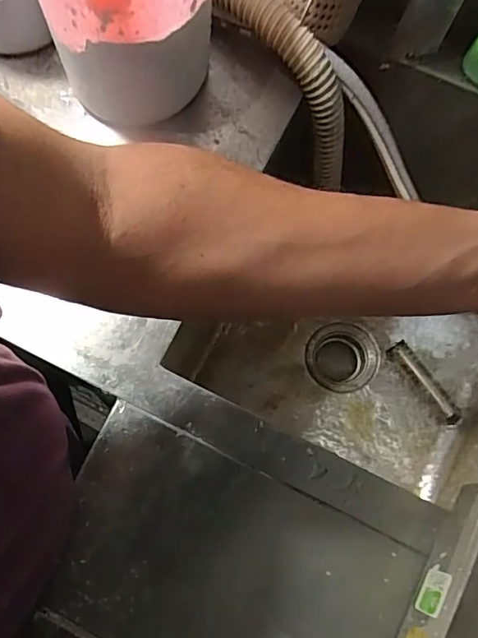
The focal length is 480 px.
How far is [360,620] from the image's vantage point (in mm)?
386

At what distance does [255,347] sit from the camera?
0.78m

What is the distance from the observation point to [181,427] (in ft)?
1.40

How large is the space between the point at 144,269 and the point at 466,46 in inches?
18.39

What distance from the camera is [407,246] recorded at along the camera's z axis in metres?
0.30

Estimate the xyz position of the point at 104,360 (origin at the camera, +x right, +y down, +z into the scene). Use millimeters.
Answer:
(-134, 47, 441)

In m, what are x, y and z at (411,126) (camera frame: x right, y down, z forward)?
(0.186, -0.205, 0.638)

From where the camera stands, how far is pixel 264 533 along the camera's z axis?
40.0 cm

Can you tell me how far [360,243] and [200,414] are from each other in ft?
0.71

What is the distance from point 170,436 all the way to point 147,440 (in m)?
0.02

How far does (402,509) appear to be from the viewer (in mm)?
425

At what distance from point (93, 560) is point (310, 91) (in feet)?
1.68

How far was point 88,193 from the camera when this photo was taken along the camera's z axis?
0.25 meters

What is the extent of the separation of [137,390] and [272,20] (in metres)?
0.38

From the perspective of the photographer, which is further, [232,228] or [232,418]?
[232,418]

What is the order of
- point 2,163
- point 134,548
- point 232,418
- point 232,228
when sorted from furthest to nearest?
point 232,418 → point 134,548 → point 232,228 → point 2,163

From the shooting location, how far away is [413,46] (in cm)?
56.5

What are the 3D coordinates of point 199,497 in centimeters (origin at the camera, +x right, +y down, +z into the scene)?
(-3.9, 16.7, 40.6)

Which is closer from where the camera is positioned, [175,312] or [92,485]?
[175,312]

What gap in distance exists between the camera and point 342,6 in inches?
21.01

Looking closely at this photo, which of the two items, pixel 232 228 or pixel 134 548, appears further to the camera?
pixel 134 548

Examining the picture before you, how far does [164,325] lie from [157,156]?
0.20 metres

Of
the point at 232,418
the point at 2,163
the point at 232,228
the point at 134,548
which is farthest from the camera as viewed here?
the point at 232,418
